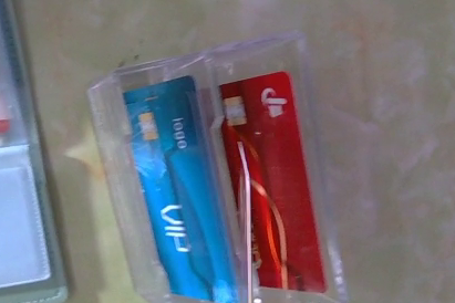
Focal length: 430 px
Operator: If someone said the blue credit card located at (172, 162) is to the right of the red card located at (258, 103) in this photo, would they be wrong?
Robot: Yes.
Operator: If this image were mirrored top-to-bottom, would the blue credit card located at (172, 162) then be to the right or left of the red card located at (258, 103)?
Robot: Left.
